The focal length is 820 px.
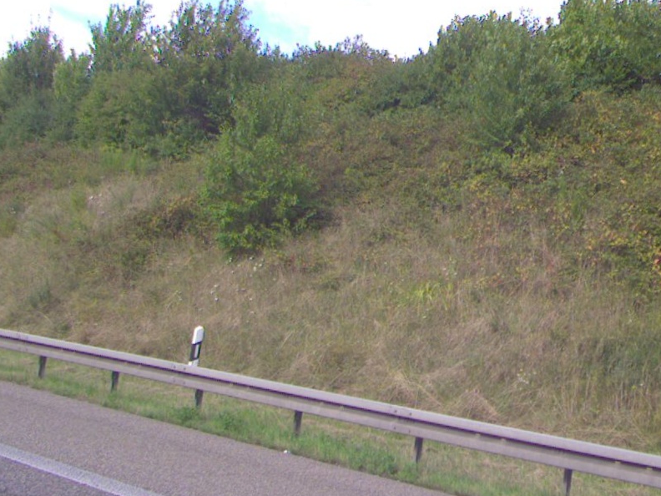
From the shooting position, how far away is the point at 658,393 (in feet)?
39.4

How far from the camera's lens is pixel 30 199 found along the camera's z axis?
113ft

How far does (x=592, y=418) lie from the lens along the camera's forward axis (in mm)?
12062

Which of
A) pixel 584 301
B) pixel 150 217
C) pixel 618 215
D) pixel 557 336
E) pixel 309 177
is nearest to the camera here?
pixel 557 336

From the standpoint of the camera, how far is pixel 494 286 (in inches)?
680

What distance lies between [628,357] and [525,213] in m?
6.29

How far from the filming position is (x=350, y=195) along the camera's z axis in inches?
966

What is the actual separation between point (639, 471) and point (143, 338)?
43.4 feet

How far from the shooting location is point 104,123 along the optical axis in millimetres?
40173

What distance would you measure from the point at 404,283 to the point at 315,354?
3.36 metres

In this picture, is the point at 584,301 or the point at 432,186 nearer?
the point at 584,301

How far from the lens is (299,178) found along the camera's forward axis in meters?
22.2

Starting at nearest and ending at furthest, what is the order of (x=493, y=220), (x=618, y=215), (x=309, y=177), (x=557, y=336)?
(x=557, y=336) < (x=618, y=215) < (x=493, y=220) < (x=309, y=177)

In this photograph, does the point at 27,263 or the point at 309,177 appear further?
the point at 27,263

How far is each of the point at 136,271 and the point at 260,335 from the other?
6.88 metres

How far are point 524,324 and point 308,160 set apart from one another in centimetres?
1299

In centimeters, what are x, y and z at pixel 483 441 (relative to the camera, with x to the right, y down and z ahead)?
(167, 202, 874)

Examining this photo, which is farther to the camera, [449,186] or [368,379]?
[449,186]

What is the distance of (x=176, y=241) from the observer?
82.4ft

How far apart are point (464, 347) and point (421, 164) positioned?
11149mm

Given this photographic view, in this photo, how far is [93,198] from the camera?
106 ft

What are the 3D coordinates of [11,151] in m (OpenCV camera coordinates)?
(-14.69, -4.16, 42.52)

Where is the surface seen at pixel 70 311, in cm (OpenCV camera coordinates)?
(-611, 151, 2098)
